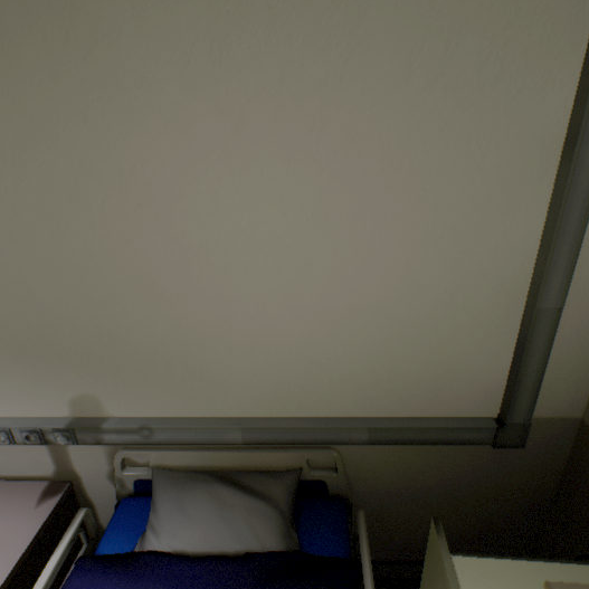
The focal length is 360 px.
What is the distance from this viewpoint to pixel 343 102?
980 mm

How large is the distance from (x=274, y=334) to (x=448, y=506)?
1179 mm

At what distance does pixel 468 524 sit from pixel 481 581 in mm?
1141

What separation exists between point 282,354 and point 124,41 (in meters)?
1.08

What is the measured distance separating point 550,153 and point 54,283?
1.65 metres

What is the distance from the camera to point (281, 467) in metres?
1.53

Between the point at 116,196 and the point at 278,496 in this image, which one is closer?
the point at 116,196

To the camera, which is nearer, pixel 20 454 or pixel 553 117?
pixel 553 117

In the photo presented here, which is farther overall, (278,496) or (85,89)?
(278,496)

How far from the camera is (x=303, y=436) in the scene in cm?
145

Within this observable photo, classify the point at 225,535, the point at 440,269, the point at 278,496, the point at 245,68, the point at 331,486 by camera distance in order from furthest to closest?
the point at 331,486, the point at 278,496, the point at 225,535, the point at 440,269, the point at 245,68

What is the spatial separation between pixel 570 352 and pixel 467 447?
56 cm

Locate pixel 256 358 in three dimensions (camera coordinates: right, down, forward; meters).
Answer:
(-0.14, 0.23, 1.36)

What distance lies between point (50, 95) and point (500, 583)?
163cm

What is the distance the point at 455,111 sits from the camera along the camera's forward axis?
3.20 ft

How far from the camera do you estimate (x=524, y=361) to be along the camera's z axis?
4.15ft

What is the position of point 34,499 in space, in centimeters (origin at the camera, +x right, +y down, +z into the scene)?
(-106, 83, 155)

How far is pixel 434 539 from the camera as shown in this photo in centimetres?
86

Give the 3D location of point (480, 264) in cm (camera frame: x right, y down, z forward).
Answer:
(62, -10, 117)

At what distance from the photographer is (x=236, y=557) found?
127 cm

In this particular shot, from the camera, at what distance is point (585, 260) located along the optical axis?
1.15 metres

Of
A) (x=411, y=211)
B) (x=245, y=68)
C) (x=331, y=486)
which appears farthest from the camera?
(x=331, y=486)

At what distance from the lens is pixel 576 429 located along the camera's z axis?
4.75ft
